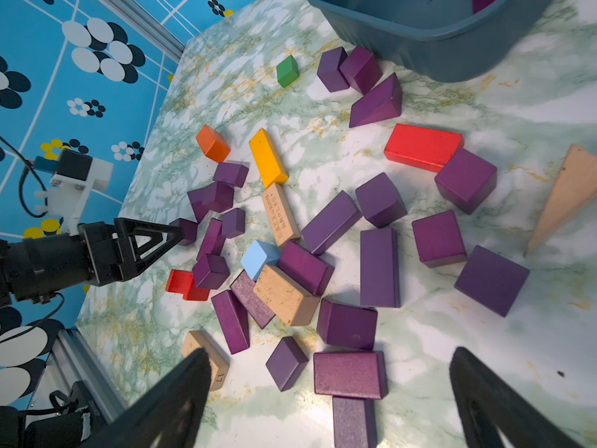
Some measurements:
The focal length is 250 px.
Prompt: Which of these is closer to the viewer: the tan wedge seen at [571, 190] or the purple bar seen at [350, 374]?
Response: tan wedge

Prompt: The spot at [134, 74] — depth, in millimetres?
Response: 664

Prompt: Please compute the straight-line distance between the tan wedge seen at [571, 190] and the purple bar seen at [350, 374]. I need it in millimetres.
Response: 180

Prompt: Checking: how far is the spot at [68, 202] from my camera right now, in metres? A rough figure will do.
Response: 0.34

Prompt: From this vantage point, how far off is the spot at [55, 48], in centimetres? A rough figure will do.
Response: 56

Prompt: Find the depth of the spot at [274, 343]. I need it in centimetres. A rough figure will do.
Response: 26

